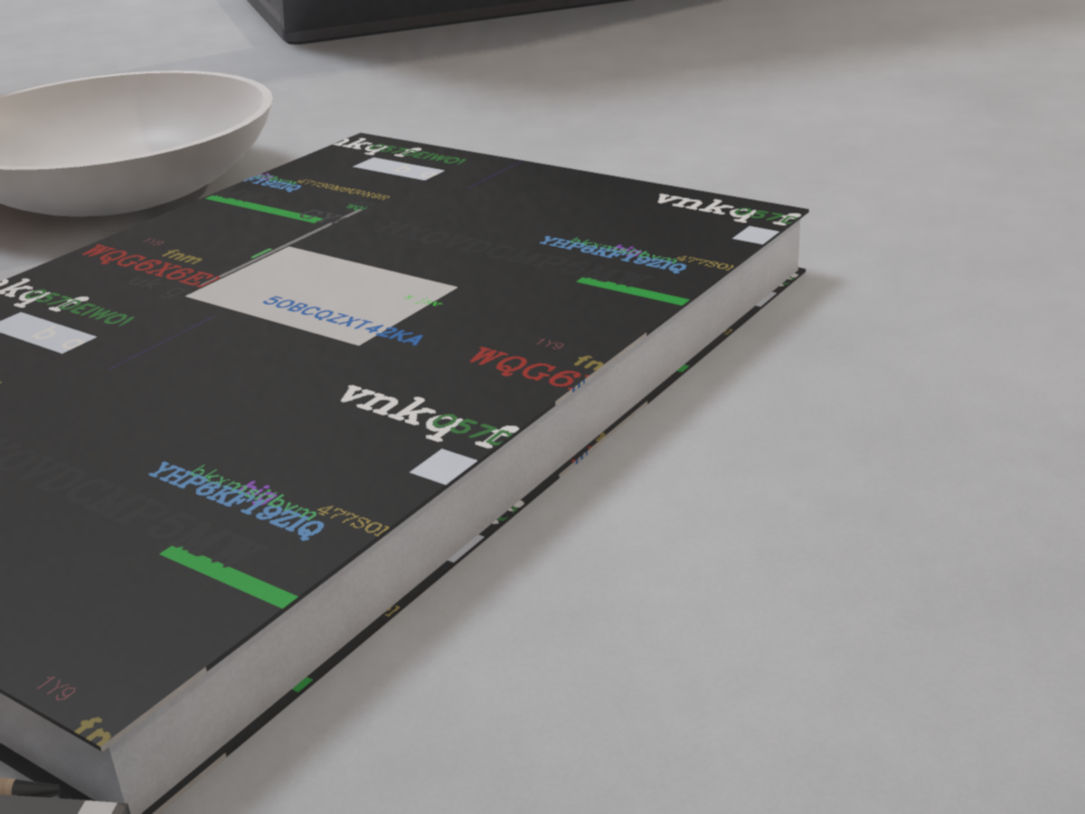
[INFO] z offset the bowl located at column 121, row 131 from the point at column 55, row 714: 11 inches.
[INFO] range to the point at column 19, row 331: 12 inches.
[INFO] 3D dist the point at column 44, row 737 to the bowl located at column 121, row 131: 13 inches.
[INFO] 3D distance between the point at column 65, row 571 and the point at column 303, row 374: 3 inches.
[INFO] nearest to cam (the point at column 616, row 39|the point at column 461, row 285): The point at column 461, row 285.
